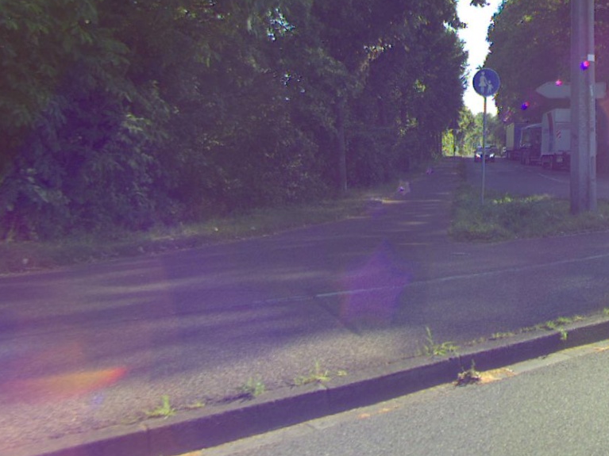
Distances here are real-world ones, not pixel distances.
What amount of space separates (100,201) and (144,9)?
2.77m

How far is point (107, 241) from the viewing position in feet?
34.9

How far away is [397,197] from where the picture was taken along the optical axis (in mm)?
19322

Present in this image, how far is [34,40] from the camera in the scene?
31.3ft

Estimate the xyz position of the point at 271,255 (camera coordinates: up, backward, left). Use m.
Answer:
(-0.30, -9.47, 0.34)

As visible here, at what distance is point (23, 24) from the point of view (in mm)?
8941

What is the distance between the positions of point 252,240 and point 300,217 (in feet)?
9.22

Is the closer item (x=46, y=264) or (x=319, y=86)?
(x=46, y=264)

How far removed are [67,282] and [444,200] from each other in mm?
12305

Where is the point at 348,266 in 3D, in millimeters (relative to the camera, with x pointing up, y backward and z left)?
(-402, -8582, -495)

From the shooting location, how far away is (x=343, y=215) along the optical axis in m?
15.0

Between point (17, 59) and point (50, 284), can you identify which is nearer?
point (50, 284)

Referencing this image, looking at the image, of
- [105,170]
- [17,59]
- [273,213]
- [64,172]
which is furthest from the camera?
[273,213]

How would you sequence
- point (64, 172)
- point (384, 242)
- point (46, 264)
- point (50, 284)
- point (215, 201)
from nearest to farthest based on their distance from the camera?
1. point (50, 284)
2. point (46, 264)
3. point (384, 242)
4. point (64, 172)
5. point (215, 201)

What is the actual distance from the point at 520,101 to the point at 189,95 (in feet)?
134

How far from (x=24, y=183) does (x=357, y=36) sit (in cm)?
1198

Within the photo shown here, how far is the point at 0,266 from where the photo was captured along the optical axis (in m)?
8.83

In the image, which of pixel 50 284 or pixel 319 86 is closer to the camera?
pixel 50 284

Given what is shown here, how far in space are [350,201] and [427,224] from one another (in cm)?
397

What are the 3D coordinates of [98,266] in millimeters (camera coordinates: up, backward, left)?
(-369, -8931, 2098)

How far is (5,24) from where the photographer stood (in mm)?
9281

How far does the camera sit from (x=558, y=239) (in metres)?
10.7

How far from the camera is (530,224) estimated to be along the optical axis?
1270cm
